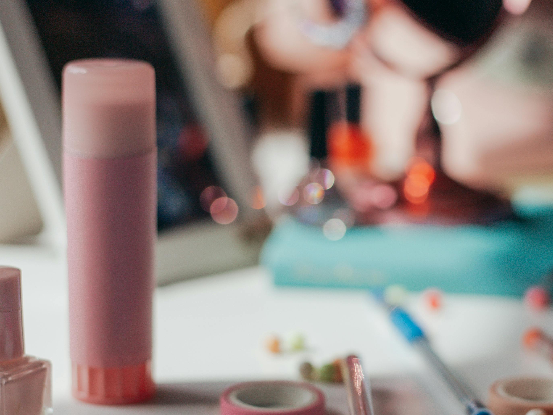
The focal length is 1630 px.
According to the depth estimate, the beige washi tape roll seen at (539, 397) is 532 mm from the camera.
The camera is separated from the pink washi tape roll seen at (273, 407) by 518 mm.
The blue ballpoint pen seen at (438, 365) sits 550 mm from the camera.
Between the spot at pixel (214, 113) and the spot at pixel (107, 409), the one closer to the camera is the spot at pixel (107, 409).
